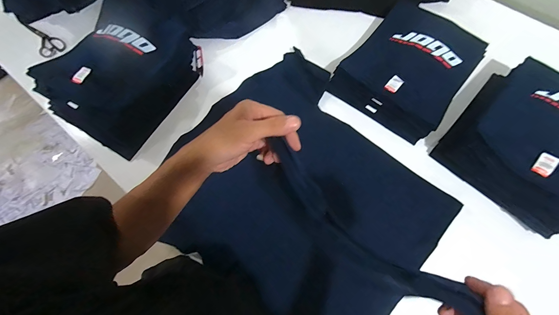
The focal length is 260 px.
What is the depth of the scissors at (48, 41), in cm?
93.3
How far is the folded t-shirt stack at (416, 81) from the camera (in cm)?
75.3
